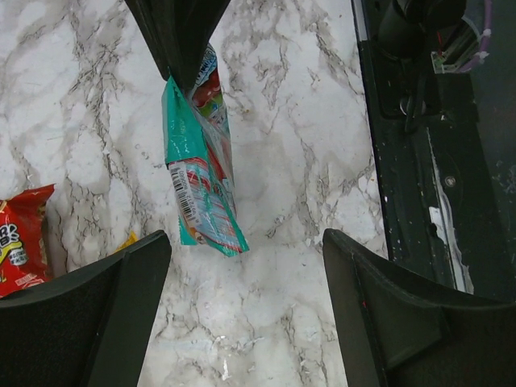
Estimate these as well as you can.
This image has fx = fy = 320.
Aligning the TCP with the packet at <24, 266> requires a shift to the left.
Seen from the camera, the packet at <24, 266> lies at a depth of two hundred seventy-four millimetres.
